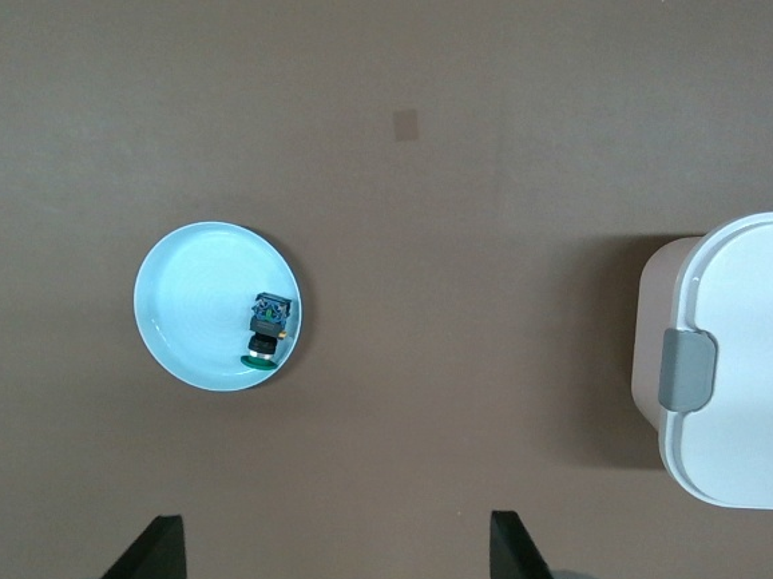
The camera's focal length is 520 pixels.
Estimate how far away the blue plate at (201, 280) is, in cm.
57.0
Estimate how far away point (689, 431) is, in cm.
40.7
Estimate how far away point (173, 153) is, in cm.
54.6
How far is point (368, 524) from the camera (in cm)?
61.3
